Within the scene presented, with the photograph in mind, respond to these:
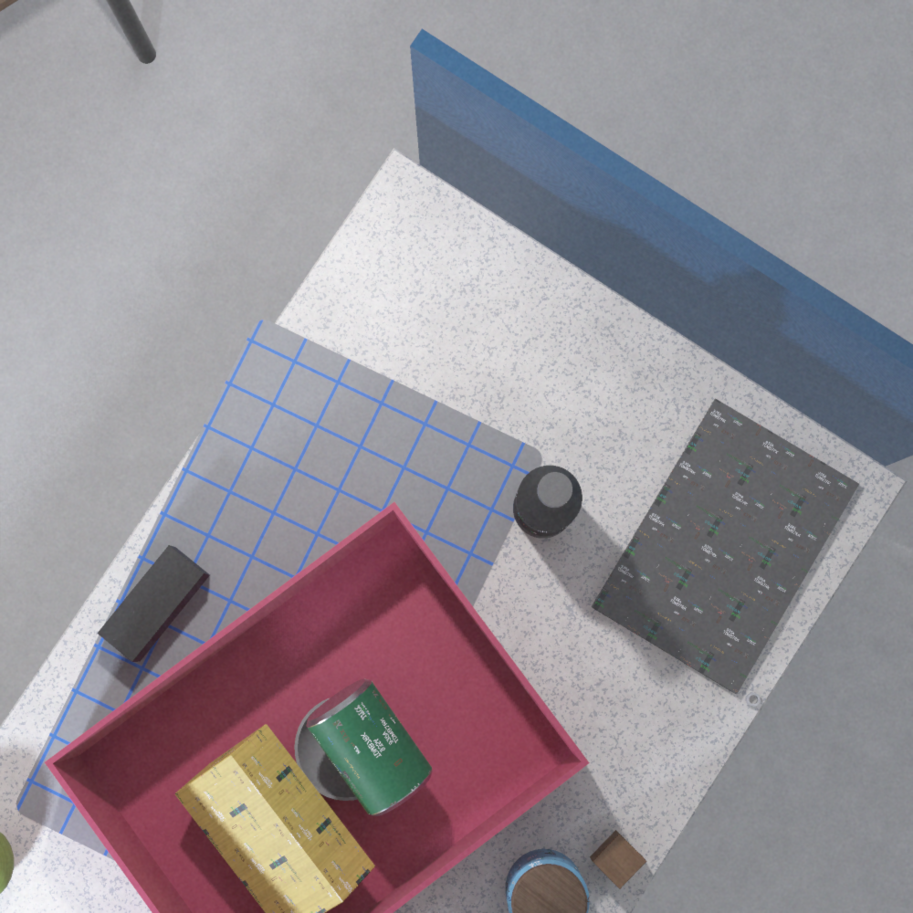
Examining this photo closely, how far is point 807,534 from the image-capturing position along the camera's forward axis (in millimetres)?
1787

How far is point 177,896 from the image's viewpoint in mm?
1747

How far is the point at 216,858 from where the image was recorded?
5.779 ft

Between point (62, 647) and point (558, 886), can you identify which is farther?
point (62, 647)

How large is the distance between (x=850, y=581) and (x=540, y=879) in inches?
41.14

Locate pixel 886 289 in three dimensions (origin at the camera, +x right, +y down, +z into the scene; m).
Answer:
(0.618, -0.240, 2.598)

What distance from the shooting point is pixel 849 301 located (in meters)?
2.60

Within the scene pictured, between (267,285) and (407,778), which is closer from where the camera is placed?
(407,778)

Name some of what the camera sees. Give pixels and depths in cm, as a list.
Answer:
- block [153,603]: 174.5 cm
- book [725,546]: 178.6 cm

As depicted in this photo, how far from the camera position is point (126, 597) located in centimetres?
174.6

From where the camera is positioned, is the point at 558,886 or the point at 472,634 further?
the point at 472,634

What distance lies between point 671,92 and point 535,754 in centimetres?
121.0

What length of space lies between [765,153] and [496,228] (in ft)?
3.00

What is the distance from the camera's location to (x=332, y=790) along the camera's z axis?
174.8 centimetres

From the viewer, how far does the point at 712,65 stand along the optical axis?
2632 mm

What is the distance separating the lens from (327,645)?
70.16 inches

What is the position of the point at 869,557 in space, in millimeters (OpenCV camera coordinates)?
(586, 143, 2559)

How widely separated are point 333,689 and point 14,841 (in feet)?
1.13
